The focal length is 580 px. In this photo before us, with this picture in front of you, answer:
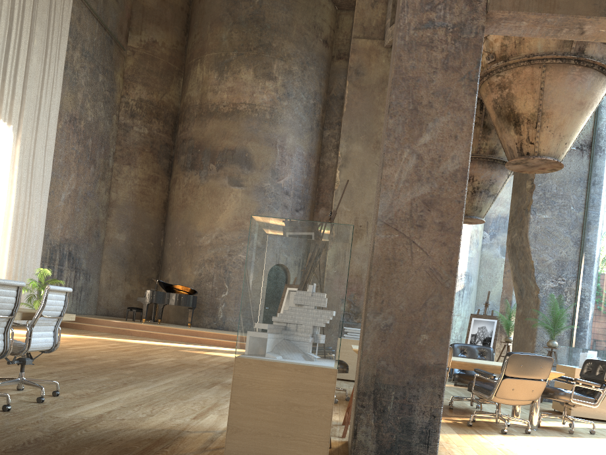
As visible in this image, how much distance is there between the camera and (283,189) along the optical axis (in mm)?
18688

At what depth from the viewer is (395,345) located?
410 cm

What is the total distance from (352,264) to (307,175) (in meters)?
8.62

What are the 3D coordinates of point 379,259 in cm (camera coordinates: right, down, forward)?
(55, 23, 421)

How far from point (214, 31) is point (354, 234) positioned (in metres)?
11.0

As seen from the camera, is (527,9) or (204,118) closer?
(527,9)

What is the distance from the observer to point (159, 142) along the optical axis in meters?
19.9

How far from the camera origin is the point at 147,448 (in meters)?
3.71

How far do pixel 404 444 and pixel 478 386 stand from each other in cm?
262

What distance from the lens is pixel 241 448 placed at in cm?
317

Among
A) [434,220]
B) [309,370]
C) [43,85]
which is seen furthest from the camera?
[43,85]

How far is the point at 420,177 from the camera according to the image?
4283mm

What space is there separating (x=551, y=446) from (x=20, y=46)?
13.0m

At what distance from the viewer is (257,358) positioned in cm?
3096

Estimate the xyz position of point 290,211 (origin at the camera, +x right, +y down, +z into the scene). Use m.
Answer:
(-0.41, -0.49, 18.79)

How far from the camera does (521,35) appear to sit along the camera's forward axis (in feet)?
15.5

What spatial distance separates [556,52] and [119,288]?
14535 mm

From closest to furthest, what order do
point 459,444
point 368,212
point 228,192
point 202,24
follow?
point 459,444 → point 368,212 → point 228,192 → point 202,24

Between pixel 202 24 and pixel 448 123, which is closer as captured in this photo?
pixel 448 123

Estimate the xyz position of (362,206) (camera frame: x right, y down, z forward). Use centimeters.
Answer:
(113, -39, 1133)

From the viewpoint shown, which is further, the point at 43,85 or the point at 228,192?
the point at 228,192

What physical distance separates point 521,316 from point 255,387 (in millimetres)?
9221

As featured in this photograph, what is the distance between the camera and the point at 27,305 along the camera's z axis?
514 inches
